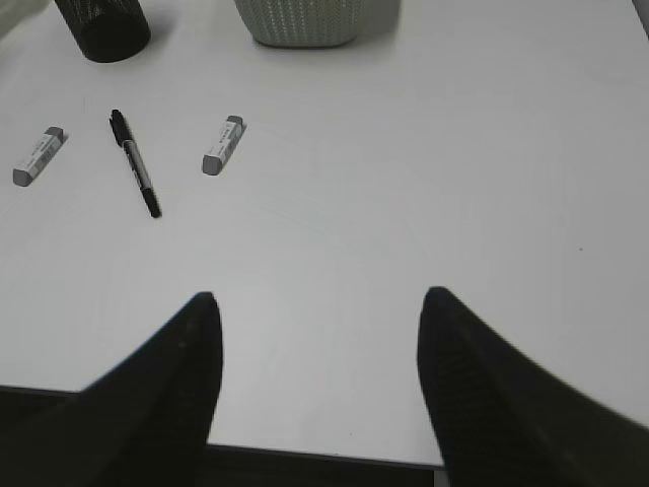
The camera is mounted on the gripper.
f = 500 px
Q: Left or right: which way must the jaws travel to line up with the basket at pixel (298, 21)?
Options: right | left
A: left
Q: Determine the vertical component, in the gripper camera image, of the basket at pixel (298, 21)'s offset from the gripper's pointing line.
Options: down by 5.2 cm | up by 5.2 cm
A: up by 5.2 cm
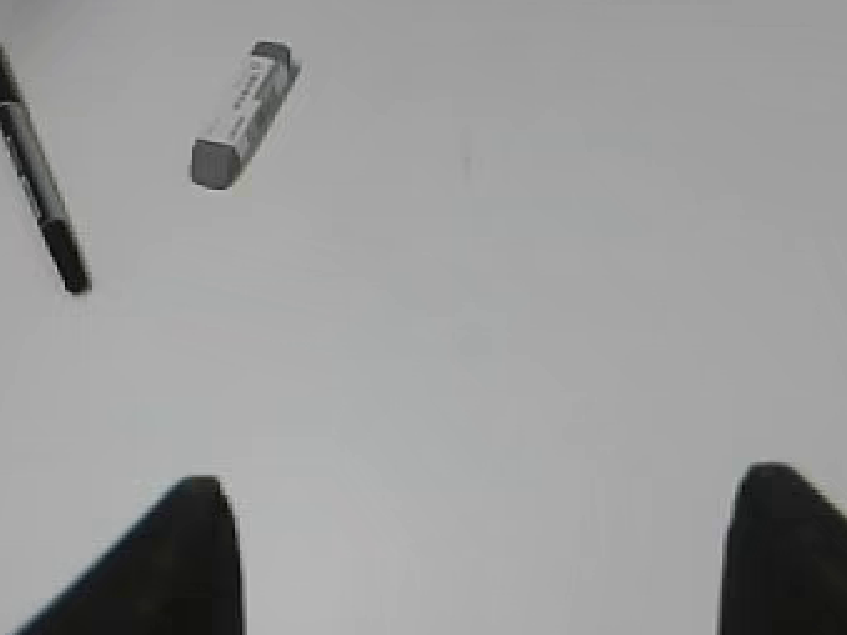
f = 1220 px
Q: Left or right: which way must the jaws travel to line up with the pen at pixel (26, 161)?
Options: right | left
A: left
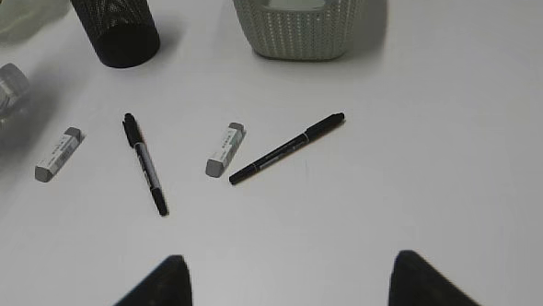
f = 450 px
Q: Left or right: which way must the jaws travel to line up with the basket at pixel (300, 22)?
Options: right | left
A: right
